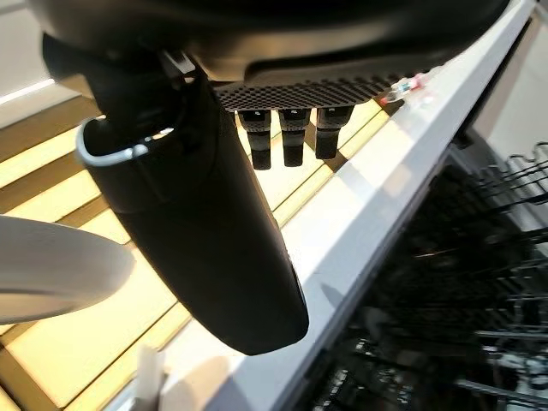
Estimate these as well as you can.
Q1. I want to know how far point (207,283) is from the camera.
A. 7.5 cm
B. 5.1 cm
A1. A. 7.5 cm

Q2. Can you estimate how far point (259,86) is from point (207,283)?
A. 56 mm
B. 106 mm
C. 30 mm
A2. A. 56 mm

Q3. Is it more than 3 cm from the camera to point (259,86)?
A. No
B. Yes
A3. B. Yes

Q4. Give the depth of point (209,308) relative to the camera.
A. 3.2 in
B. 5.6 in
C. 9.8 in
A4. A. 3.2 in

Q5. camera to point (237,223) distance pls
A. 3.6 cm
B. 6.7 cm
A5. B. 6.7 cm

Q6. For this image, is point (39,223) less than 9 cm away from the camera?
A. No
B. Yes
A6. A. No

